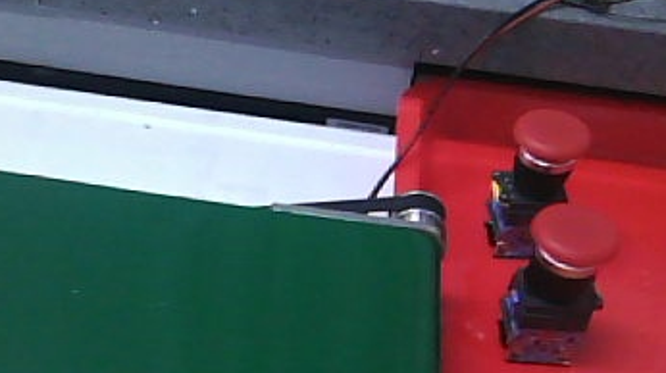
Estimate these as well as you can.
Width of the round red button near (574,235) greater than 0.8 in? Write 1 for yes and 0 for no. 1
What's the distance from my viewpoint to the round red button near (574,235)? 41.4 cm
